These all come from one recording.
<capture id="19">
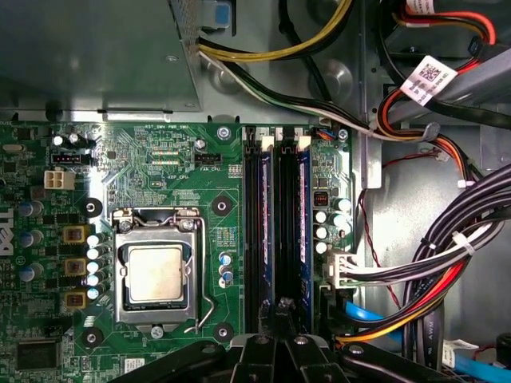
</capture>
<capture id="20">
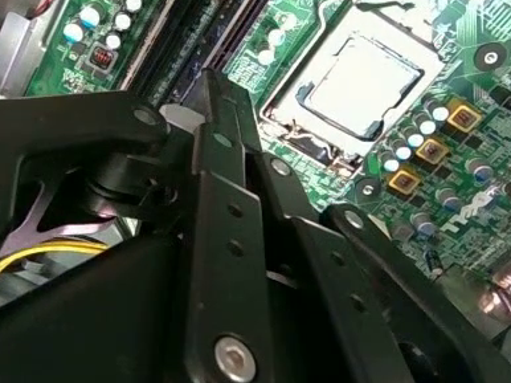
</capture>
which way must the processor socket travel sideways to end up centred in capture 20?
left
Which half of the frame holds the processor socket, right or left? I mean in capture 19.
left
